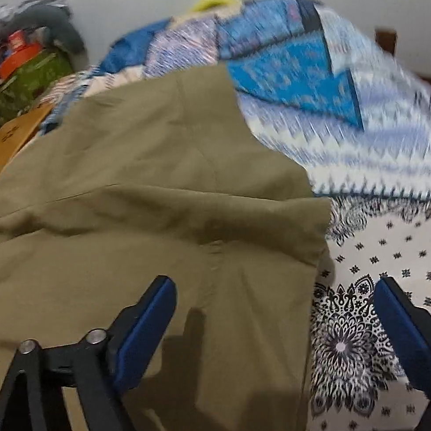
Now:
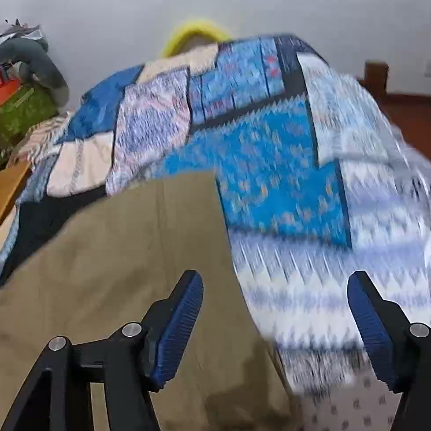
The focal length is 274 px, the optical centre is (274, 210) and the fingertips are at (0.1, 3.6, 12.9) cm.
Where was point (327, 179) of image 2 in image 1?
[340, 81]
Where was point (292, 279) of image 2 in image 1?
[312, 141]
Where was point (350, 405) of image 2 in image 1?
[376, 242]
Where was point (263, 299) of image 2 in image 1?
[286, 151]
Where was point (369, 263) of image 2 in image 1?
[380, 140]
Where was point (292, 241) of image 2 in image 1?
[311, 113]
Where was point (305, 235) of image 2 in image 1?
[323, 111]
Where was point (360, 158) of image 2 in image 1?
[368, 68]
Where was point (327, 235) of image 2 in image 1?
[342, 115]
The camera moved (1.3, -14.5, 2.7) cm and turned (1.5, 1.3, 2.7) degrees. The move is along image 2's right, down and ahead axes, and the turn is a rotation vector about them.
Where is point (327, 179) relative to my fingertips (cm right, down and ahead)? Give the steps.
Same point in image 1: (340, 81)
Lens distortion: too large to triangulate
Depth by eye ≈ 34.9 cm
Right of the camera ≈ 7.0 cm
Down from the camera ≈ -4.1 cm
From the fingertips = (right, down, depth) − fingertips = (7.0, -4.1, 34.9) − (0.1, 3.6, 12.9) = (6.9, -7.7, 22.0) cm
Would the fingertips close on that exact spot? no
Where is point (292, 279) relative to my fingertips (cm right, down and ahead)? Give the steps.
Same point in image 1: (312, 141)
Lens distortion: small
With the camera's turn undone = (312, 141) rotated by (-1.5, -1.3, -2.7) degrees = (302, 147)
Disparity in y = 147 − 279 = -132 px
Pixels from centre = 147 − 210 = -63 px
Depth = (focal length × move down − pixels from centre × move ahead) ÷ disparity = (274 × (-14.5) − (-63) × 2.7) ÷ (-132) = (-3973 − (-170.1)) ÷ (-132) = -3802.9 ÷ (-132) = 28.8 cm
Right of the camera ≈ 2.0 cm
Down from the camera ≈ 7.4 cm
From the fingertips = (right, down, depth) − fingertips = (2.0, 7.4, 28.8) − (0.1, 3.6, 12.9) = (1.9, 3.8, 15.9) cm
Would the fingertips close on that exact spot? no
